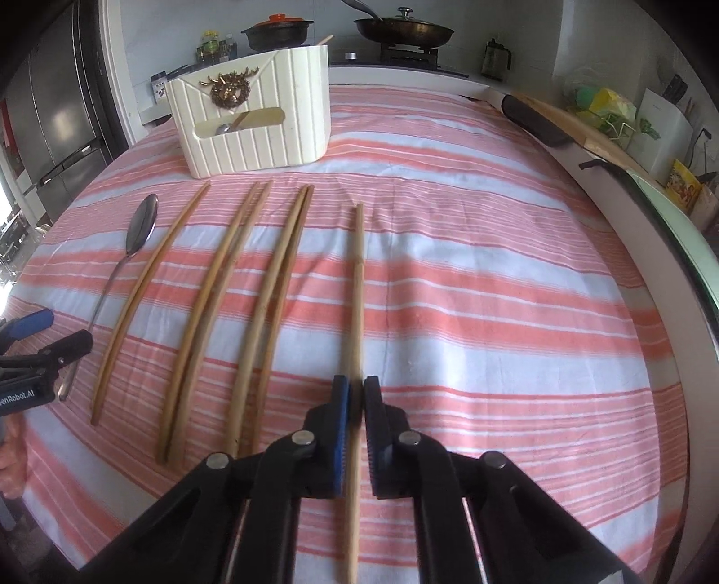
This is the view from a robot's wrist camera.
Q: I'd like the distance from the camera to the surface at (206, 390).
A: 12.2 centimetres
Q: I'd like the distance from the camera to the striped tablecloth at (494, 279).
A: 16.1 centimetres
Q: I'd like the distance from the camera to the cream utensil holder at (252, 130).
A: 20.7 centimetres
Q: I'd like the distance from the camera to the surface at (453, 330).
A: 14.0 centimetres
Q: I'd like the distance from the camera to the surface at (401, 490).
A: 6.3 centimetres
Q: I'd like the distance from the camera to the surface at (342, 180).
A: 22.3 centimetres
